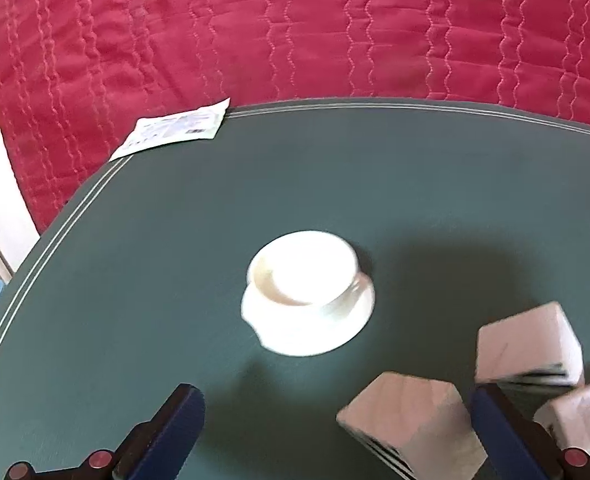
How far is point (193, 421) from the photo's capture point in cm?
9.6

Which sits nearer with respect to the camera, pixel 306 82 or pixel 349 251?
pixel 349 251

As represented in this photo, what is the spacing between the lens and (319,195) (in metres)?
0.240

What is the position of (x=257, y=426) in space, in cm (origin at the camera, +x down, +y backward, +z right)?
(7.3, -12.1, -1.7)

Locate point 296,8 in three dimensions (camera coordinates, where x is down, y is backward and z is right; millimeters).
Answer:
(-292, -357, -9)

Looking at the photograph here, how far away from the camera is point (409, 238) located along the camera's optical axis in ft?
0.635

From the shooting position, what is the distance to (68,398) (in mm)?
138

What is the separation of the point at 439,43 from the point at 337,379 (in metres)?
0.411

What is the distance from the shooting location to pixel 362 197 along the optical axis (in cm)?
23.2

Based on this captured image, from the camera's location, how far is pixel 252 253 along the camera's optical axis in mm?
202

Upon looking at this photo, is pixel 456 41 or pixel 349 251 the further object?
pixel 456 41

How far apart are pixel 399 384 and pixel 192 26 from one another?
47.4 centimetres

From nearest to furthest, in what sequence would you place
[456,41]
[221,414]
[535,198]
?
[221,414] < [535,198] < [456,41]

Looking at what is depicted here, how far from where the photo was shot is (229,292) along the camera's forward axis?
180mm

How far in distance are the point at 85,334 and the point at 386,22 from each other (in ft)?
1.429

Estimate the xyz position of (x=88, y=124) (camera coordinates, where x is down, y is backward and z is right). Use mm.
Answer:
(-203, -475, -349)

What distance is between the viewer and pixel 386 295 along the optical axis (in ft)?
0.538

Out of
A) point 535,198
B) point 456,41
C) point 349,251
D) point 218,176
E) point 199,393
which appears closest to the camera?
point 199,393

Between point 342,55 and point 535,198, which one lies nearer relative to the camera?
point 535,198

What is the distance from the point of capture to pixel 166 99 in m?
0.447

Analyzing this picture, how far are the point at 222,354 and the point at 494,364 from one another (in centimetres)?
12.2

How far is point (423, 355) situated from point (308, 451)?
65 millimetres

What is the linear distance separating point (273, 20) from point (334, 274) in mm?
374
